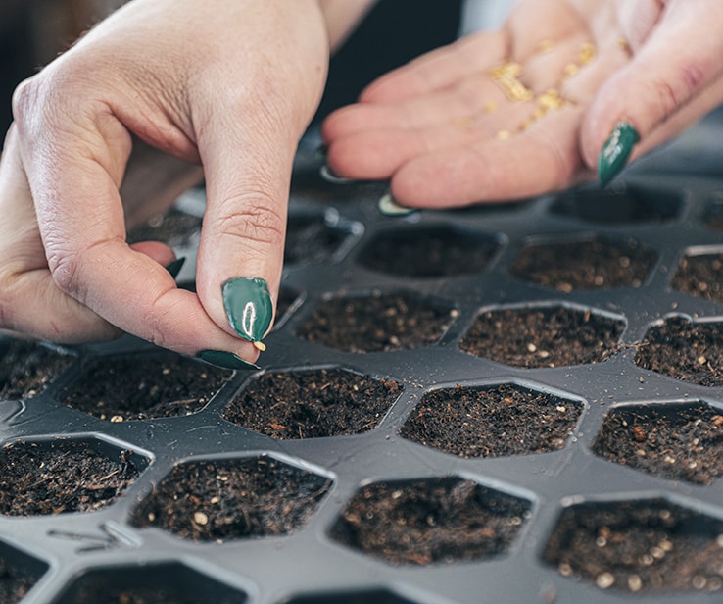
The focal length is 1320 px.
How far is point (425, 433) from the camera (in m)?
0.341
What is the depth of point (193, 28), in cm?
38.7
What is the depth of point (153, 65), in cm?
37.7
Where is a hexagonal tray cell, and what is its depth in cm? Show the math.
Location: (430, 522)
Opposite edges: (334, 524), (524, 520)
Size in the image = sqrt((524 - 334)^2 + (524 - 520)^2) = 190 px
True size ≈ 4.5 cm
Distance = focal length * true size / size in the image = 1320 * 4.5 / 190 = 31.3 cm
